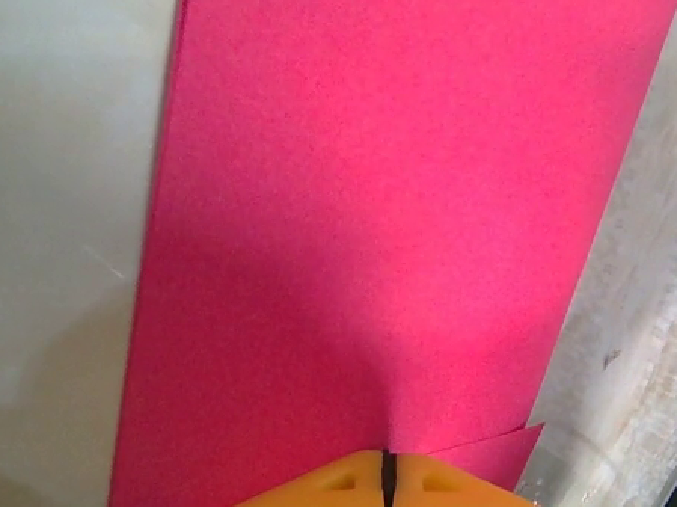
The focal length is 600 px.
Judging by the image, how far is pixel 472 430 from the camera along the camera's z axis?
11.6 cm

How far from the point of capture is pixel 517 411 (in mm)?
129

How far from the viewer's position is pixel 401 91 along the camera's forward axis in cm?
7.1

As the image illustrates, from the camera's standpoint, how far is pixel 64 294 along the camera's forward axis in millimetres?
51

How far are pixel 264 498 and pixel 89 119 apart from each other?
0.165 feet

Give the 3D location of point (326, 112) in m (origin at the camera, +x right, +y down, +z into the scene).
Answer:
(-0.001, -0.015, 0.064)

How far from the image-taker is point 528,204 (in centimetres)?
10.3

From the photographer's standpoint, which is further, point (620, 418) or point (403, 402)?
point (620, 418)

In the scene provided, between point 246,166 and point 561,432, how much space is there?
0.14 m

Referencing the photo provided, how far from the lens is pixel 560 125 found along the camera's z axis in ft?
0.34

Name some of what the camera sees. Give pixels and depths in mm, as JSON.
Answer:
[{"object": "paper", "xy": [394, 172], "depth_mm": 75}]

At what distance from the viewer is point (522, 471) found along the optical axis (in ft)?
0.49

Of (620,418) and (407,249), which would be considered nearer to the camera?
(407,249)

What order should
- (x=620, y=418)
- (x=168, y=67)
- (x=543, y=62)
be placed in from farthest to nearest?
(x=620, y=418) → (x=543, y=62) → (x=168, y=67)

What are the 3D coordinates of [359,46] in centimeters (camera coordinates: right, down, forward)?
(0.2, -2.2, 6.5)

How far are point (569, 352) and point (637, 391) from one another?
0.10m

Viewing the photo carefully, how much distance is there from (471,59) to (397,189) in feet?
0.07

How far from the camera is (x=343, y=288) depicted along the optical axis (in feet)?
0.25
